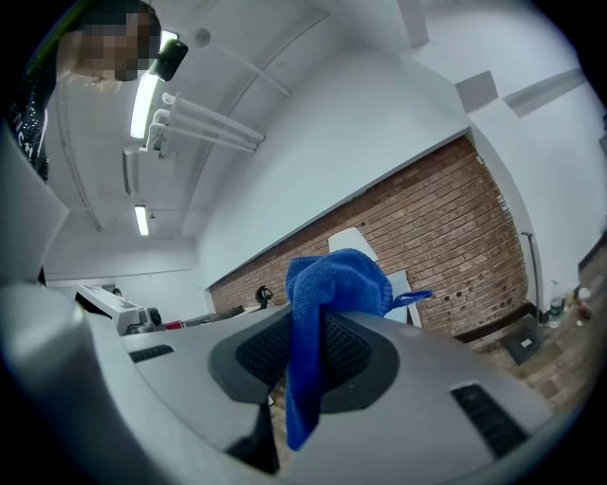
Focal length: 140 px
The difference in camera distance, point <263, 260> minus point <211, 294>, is -1.65 m.
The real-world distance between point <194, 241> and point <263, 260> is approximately 3.60 m.
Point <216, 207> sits 2.65 m from the camera.
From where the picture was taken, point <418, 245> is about 0.87 m away.
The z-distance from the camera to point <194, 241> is 3.94 m.
